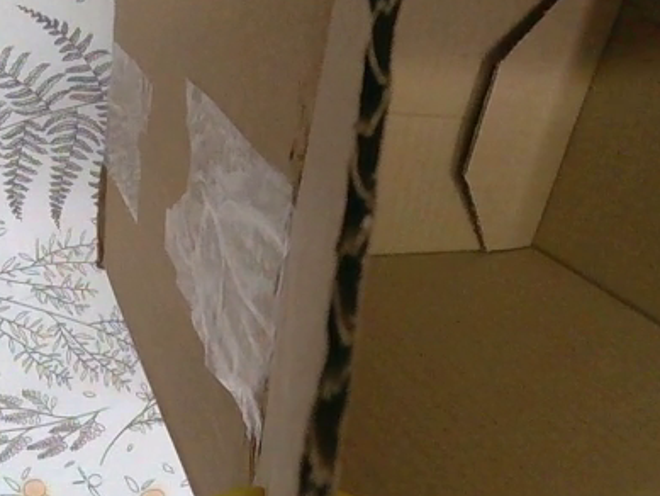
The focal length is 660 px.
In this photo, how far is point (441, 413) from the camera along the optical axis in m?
0.209

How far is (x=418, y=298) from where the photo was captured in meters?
0.278

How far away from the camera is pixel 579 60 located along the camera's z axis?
31.4 cm

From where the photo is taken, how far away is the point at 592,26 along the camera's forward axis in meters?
0.308

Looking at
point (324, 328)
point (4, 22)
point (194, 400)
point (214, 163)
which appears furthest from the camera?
point (4, 22)

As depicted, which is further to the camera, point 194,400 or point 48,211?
point 48,211

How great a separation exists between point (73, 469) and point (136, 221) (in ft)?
0.608

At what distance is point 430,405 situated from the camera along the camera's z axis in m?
0.211

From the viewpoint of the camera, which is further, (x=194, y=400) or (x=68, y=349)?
(x=68, y=349)

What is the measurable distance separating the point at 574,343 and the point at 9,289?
9.82 inches

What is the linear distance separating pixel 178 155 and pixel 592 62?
0.242 metres

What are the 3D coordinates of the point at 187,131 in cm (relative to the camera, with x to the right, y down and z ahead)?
(-2.9, -2.4, 13.3)

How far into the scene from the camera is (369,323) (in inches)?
9.97

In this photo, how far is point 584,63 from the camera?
0.316m

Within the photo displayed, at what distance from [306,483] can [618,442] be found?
0.181 meters

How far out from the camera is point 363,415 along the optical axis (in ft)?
0.661

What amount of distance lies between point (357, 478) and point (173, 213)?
87 mm

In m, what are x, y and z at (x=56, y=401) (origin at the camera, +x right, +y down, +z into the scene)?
(-0.134, 0.075, 0.309)

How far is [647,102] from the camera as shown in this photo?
29.6 centimetres

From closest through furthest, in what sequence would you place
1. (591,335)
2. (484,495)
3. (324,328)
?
(324,328) → (484,495) → (591,335)

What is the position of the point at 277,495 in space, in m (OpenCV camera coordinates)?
(-0.006, 0.028, 0.073)

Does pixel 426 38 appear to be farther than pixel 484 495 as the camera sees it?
Yes

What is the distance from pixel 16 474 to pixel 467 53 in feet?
0.946
